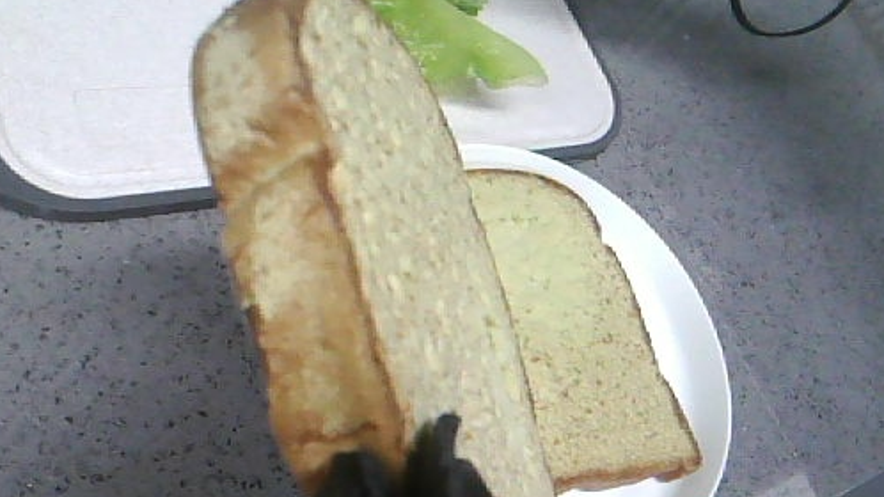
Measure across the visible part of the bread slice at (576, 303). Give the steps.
True span ≈ 13.9 cm
Edge pixels: (537, 174), (631, 481)
Span in pixels = sqrt((631 - 537)^2 + (481 - 174)^2) = 321 px
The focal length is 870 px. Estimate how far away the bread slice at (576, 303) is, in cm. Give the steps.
Distance = focal length * true span / span in pixels = 870 * 13.9 / 321 = 37.7 cm
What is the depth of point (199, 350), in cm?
30.9
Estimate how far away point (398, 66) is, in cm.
16.0
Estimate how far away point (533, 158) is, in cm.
39.1
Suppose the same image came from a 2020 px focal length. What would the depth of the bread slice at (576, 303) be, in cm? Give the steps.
Distance = focal length * true span / span in pixels = 2020 * 13.9 / 321 = 87.5 cm
